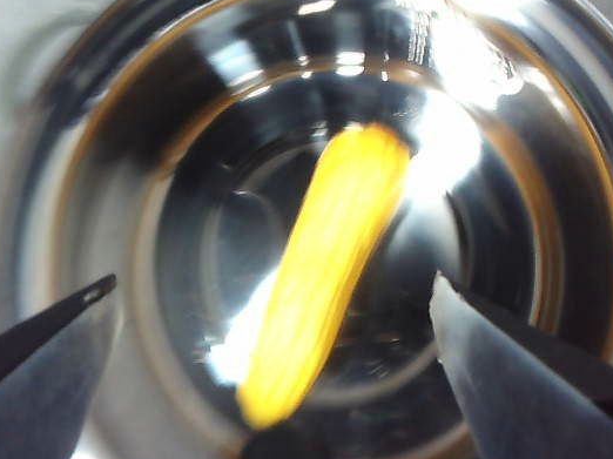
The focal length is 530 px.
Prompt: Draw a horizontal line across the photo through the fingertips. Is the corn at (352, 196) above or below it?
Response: above

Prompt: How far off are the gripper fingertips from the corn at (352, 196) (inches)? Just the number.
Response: 4

